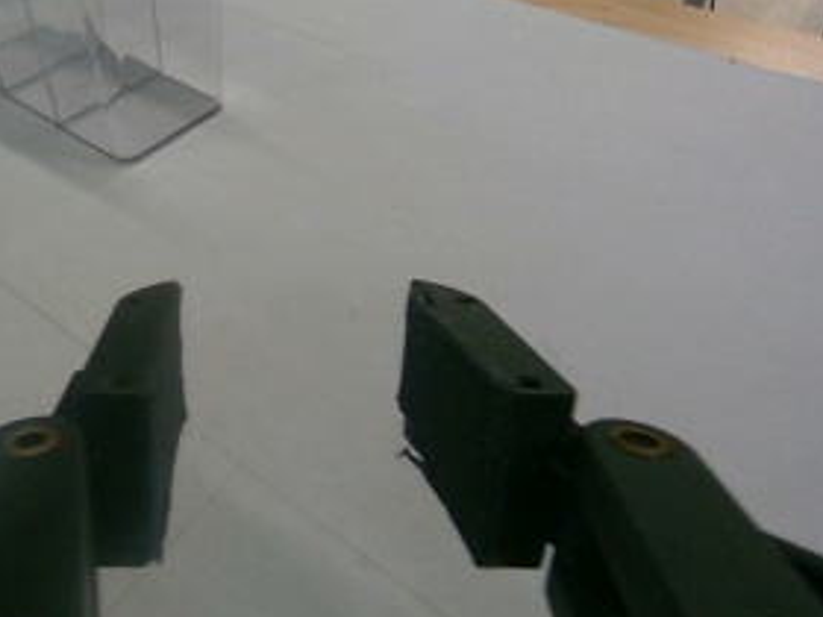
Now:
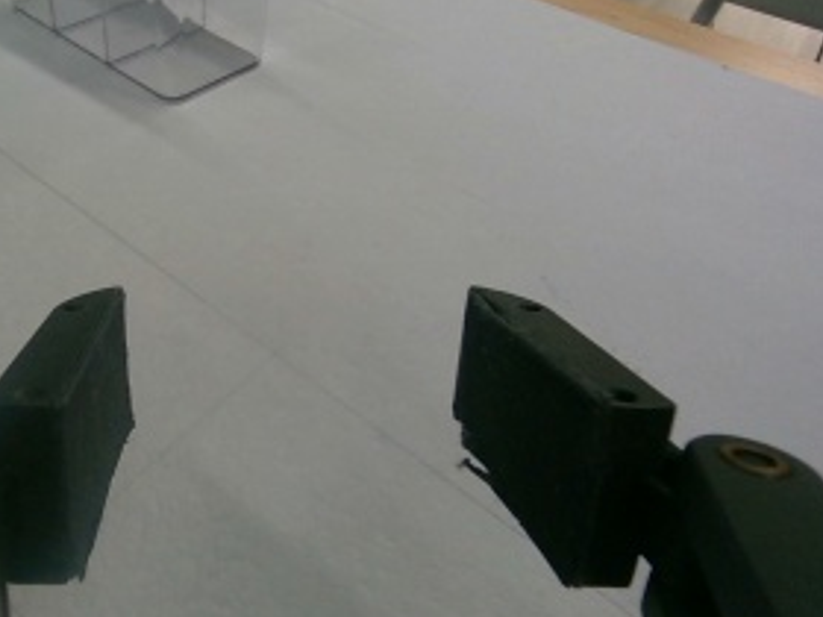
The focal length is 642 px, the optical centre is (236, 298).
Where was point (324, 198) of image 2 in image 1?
[296, 262]
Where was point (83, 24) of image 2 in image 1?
[33, 82]
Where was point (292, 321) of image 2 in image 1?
[263, 419]
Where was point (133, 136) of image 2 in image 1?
[86, 207]
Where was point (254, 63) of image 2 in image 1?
[215, 108]
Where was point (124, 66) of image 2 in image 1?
[76, 126]
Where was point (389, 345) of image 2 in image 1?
[373, 439]
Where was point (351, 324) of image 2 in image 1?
[329, 417]
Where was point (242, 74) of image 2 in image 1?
[203, 123]
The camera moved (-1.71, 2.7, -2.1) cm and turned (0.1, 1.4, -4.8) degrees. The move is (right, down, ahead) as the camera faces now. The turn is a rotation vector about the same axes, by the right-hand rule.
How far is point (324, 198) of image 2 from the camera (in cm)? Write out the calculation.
In image 1: (296, 262)
Lens distortion: small
Without the rotation = (296, 262) rotated by (-0.1, -1.4, 4.8) degrees = (283, 268)
Shift in y = 268 - 198 = 70 px
Pixels from centre = 268 - 298 = -30 px
Depth = (focal length * move down - pixels from centre * move ahead) / shift = (642 * 2.7 - (-30) * (-2.1)) / 70 = (1733.4 - 63) / 70 = 1670.4 / 70 = 23.9 cm
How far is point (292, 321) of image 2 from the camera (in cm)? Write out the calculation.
In image 1: (263, 419)
Lens distortion: small
Without the rotation = (263, 419) rotated by (-0.1, -1.4, 4.8) degrees = (237, 421)
Shift in y = 421 - 321 = 100 px
Pixels from centre = 421 - 298 = 123 px
Depth = (focal length * move down - pixels from centre * move ahead) / shift = (642 * 2.7 - 123 * (-2.1)) / 100 = (1733.4 - (-258.3)) / 100 = 1991.7 / 100 = 19.9 cm
